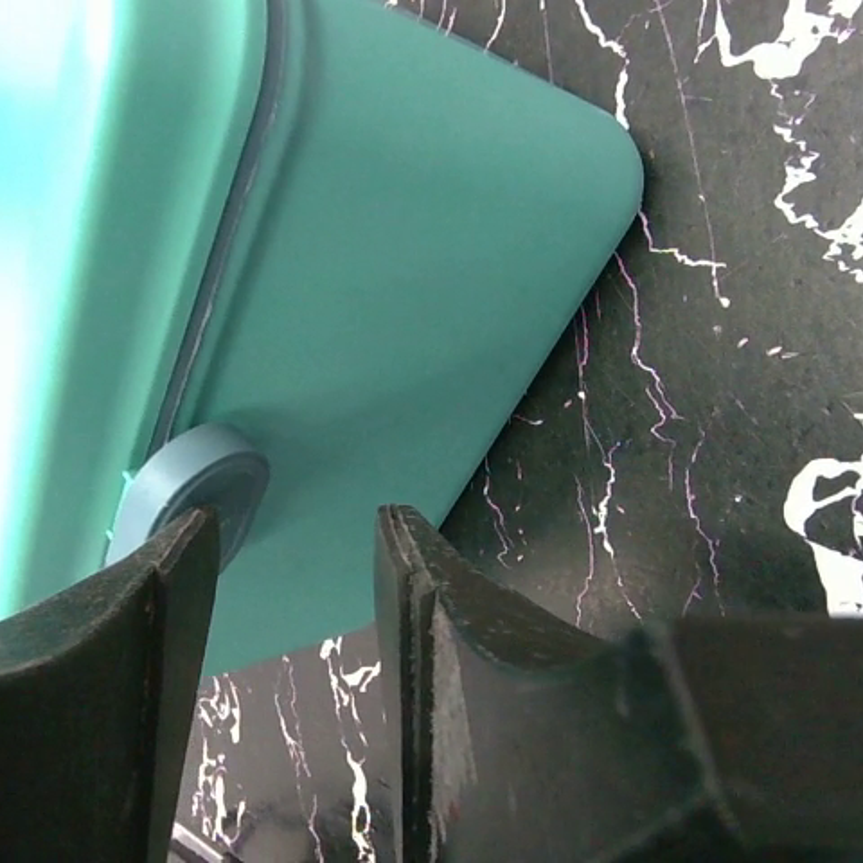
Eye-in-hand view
To be in line with the round grey-blue latch, the fingertips should slide 0.018 m to the left.
